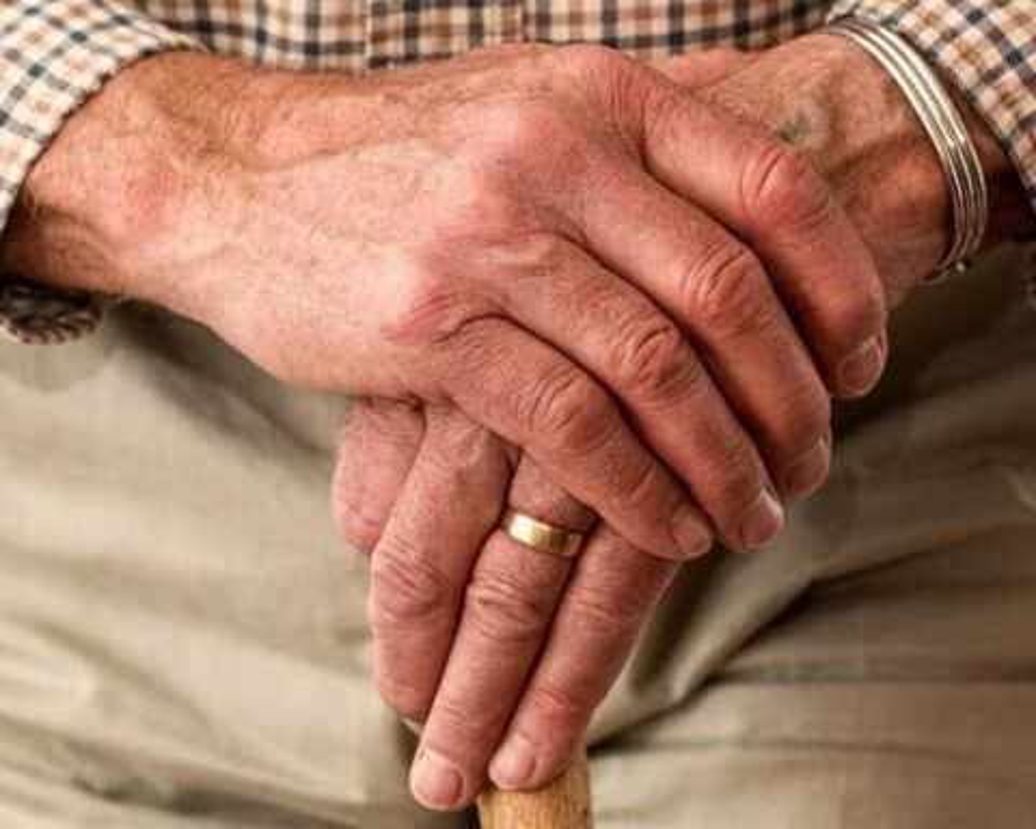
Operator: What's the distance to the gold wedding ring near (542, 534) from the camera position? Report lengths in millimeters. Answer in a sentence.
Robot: The range from the camera to the gold wedding ring near (542, 534) is 761 mm.
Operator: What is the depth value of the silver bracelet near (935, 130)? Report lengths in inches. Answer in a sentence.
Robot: In this image, the depth of the silver bracelet near (935, 130) is roughly 31.0 in.
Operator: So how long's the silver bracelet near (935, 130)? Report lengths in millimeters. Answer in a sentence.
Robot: Along its longest axis, the silver bracelet near (935, 130) measures 68 mm.
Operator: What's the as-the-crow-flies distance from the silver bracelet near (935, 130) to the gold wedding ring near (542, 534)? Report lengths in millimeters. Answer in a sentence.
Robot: The distance separating the silver bracelet near (935, 130) and the gold wedding ring near (542, 534) is roughly 152 mm.
